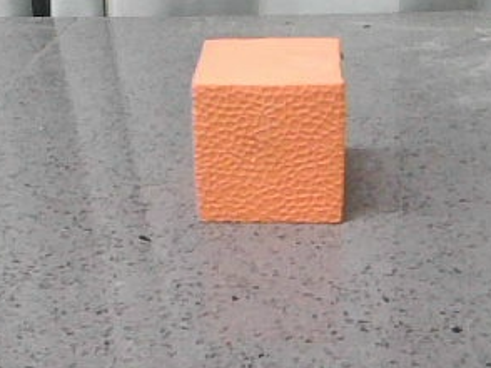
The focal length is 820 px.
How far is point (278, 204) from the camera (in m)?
0.333
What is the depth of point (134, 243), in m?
0.326
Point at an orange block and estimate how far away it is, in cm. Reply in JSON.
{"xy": [269, 96], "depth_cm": 31.1}
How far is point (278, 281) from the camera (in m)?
0.297
